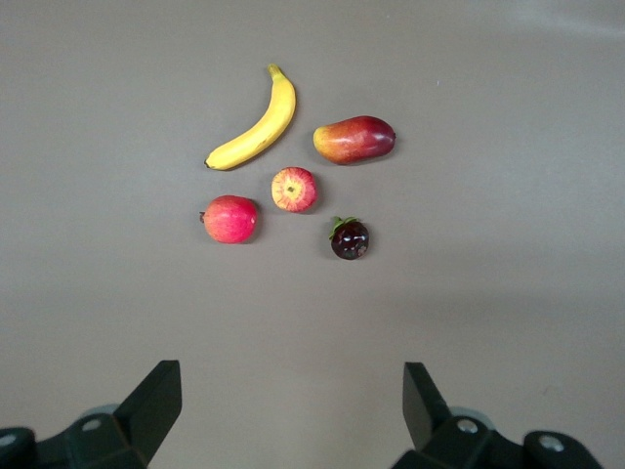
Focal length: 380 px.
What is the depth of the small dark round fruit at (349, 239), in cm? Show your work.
Actual size ≈ 5.9 cm
Endpoints: (349, 221), (349, 260)
Size in the image = 260 - 221 = 39 px
Depth = focal length · actual size / size in the image = 380 · 5.9 / 39 = 57.5 cm
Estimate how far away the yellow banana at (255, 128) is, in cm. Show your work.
Actual size ≈ 16.6 cm
Endpoints: (229, 169), (288, 80)
Size in the image = √((288 - 229)² + (169 - 80)²) = 107 px
Depth = focal length · actual size / size in the image = 380 · 16.6 / 107 = 59.0 cm
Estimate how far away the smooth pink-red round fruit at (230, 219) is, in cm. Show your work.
Actual size ≈ 8.3 cm
Endpoints: (201, 219), (257, 219)
Size in the image = 257 - 201 = 56 px
Depth = focal length · actual size / size in the image = 380 · 8.3 / 56 = 56.3 cm
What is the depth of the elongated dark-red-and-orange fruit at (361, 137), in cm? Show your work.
Actual size ≈ 11.9 cm
Endpoints: (315, 149), (393, 130)
Size in the image = √((393 - 315)² + (149 - 130)²) = 80 px
Depth = focal length · actual size / size in the image = 380 · 11.9 / 80 = 56.5 cm
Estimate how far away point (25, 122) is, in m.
0.640
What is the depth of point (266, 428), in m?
0.658
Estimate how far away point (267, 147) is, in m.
0.615
